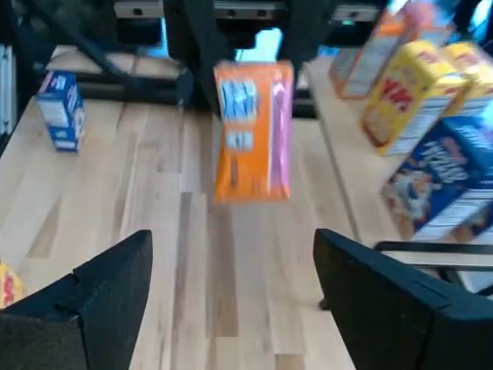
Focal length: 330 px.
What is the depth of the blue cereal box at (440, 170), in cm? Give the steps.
Real size: about 8.7 cm
Edge pixels: (419, 141), (472, 215)
Size in pixels = sqrt((472 - 419)^2 + (215 - 141)^2) = 91 px
Depth = focal length * real size / size in pixels = 330 * 8.7 / 91 = 31.5 cm
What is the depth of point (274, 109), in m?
0.17
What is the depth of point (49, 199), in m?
0.54
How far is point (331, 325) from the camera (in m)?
0.46
